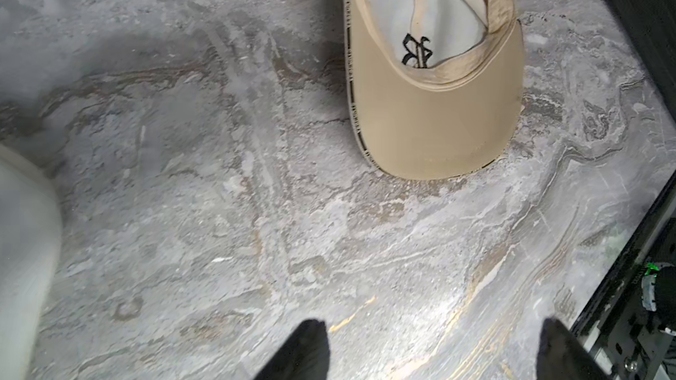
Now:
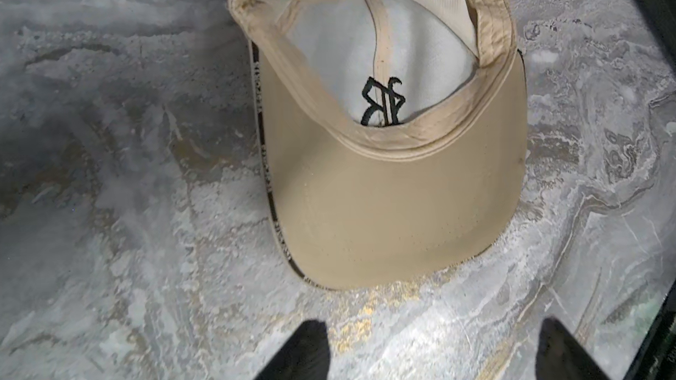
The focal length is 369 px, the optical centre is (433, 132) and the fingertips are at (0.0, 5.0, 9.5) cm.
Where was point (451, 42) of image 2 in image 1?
[468, 14]
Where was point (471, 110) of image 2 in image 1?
[482, 61]
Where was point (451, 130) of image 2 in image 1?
[467, 74]
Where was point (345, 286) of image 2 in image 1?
[392, 174]
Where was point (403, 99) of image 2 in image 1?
[431, 52]
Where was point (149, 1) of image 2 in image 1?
out of view
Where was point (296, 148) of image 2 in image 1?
[366, 68]
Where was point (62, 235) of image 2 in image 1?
[203, 107]
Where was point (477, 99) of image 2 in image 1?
[486, 54]
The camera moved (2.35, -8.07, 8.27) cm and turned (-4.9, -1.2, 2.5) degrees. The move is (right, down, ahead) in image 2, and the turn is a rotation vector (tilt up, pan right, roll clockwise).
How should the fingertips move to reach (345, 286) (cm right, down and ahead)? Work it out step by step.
Match in image 1: (392, 174)
Lens distortion: small
Corrected for the turn = (392, 174) rotated by (4.9, 1.2, -2.5) degrees = (401, 144)
Shift in y = 144 - 286 = -142 px
Pixels from centre = 144 - 132 = 12 px
Depth = (focal length * move down - pixels from centre * move ahead) / shift = (369 * (-8.07) - 12 * 8.27) / (-142) = (-2977.83 - 99.24) / (-142) = -3077.07 / (-142) = 21.7 cm
Right of the camera ≈ -5.2 cm
Down from the camera ≈ 8.5 cm
From the fingertips = (right, down, depth) - fingertips = (-5.2, 8.5, 21.7) - (0.0, 5.0, 9.5) = (-5.2, 3.5, 12.2) cm
Between the fingers? no
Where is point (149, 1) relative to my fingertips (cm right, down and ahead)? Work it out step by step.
Match in image 1: out of view, so can't triangulate
Depth ≈ 21.7 cm
Right of the camera ≈ -16.8 cm
Down from the camera ≈ -7.2 cm
From the fingertips = (right, down, depth) - fingertips = (-16.8, -7.2, 21.7) - (0.0, 5.0, 9.5) = (-16.8, -12.2, 12.2) cm
Between the fingers? no
